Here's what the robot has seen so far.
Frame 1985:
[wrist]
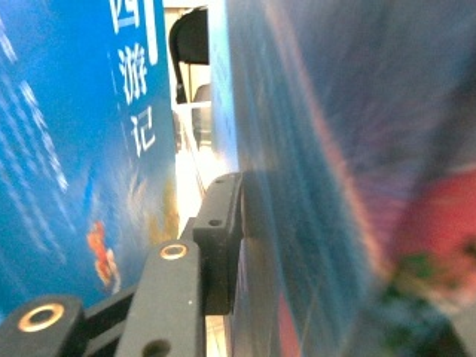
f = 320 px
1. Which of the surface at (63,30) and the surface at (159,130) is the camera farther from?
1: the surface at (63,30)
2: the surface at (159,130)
2
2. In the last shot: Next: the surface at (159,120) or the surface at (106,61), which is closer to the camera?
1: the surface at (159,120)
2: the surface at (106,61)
2
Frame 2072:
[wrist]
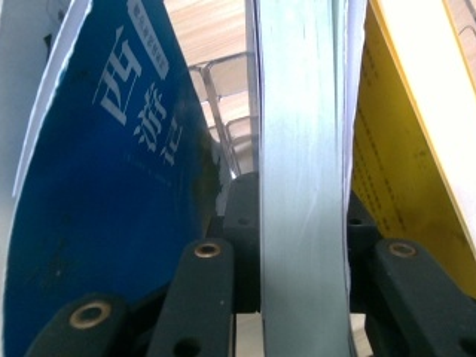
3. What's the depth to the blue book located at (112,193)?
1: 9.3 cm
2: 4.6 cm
1
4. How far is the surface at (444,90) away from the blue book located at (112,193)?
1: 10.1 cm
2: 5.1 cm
1
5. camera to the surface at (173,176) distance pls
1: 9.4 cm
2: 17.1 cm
2
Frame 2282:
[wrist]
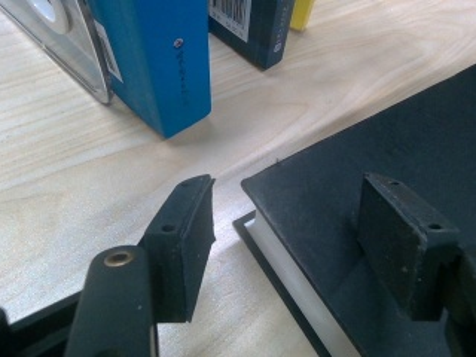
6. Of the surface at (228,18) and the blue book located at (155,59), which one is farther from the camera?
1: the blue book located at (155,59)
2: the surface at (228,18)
2
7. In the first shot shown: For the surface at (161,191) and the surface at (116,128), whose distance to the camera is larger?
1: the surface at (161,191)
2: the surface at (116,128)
1
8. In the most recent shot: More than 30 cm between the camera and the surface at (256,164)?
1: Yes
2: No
2
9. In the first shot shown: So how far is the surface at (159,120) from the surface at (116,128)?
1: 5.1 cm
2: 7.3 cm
1
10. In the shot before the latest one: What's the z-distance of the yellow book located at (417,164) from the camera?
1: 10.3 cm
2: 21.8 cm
1
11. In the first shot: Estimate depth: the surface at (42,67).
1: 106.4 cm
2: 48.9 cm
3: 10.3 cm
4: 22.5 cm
3
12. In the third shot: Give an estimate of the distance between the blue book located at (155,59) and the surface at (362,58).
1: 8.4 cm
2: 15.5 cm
2
